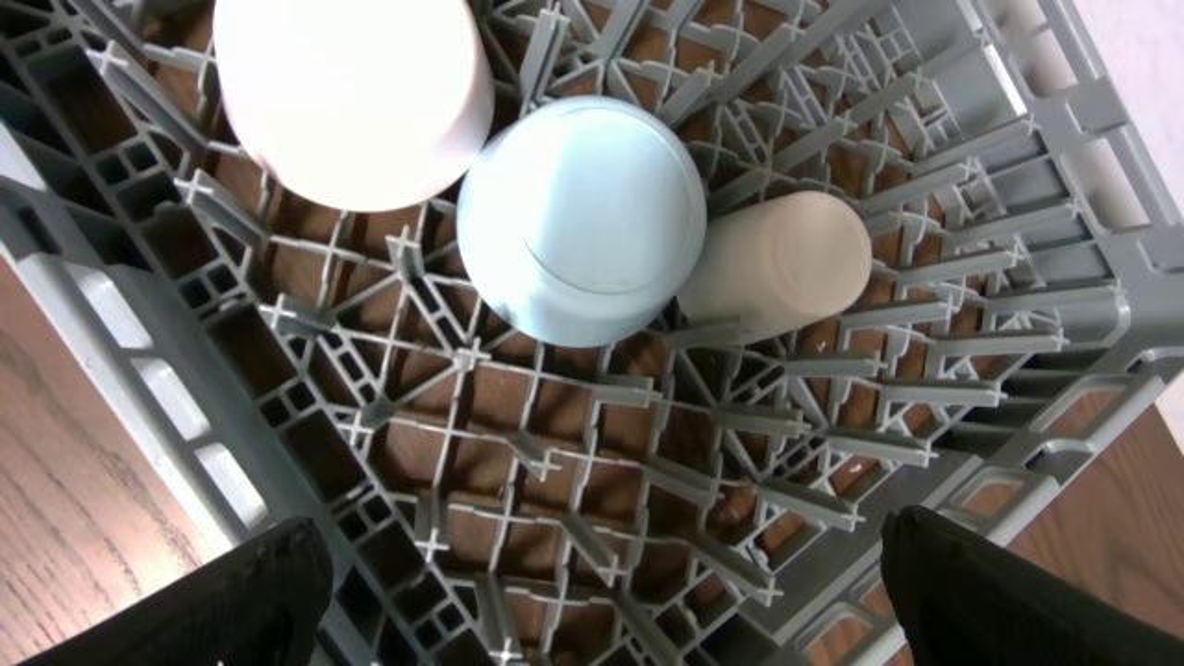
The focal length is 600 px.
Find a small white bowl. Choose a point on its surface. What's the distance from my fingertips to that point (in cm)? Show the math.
Where the fingertips would meet: at (590, 546), depth ≈ 9.5 cm
Small white bowl: at (581, 213), depth ≈ 25.3 cm
Ahead = object depth − fingertip depth = 25.3 − 9.5 = 15.8 cm
Right of the fingertips ≈ -0.5 cm
Down from the fingertips ≈ -8.4 cm
Total distance = √(ahead² + right² + down²) = √(15.8² + (-0.5)² + (-8.4)²) = 17.9 cm
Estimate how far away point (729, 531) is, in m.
0.359
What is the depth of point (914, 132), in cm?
40.1
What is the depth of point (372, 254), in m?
0.315
